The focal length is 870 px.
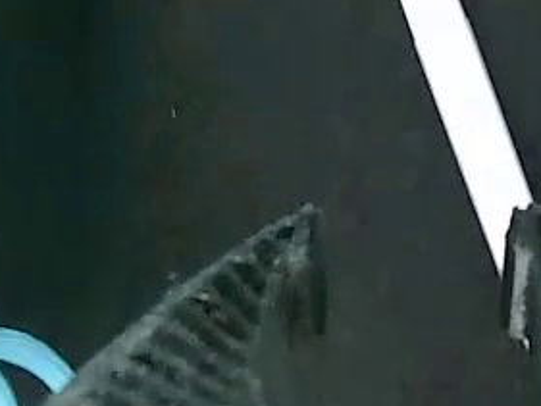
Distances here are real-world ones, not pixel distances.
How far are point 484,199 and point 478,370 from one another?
41mm

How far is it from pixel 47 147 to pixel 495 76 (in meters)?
0.105

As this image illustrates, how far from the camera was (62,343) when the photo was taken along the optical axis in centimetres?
21.4

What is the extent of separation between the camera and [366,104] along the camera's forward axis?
0.662ft

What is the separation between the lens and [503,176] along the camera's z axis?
0.650 feet

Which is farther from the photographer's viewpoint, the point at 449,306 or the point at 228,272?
the point at 449,306

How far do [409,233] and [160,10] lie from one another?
0.078 metres

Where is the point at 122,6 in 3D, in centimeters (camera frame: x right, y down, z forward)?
(-3.4, -4.5, 20.4)

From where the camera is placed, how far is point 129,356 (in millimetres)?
107

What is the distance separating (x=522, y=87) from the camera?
0.198 m

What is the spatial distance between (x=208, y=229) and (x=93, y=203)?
0.089ft

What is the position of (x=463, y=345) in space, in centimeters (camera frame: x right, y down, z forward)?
(4.6, 3.4, 20.6)

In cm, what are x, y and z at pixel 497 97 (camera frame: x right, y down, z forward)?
(5.3, -2.5, 19.9)

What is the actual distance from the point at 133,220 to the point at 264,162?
1.29 inches

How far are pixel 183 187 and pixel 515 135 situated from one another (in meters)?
0.079

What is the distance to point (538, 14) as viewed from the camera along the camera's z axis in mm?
196

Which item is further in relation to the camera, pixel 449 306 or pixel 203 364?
pixel 449 306

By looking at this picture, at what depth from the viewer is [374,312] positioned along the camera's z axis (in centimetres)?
20.7

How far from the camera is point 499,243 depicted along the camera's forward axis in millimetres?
200

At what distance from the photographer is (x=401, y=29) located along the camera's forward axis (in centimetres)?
19.9

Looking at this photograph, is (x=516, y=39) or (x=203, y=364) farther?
(x=516, y=39)
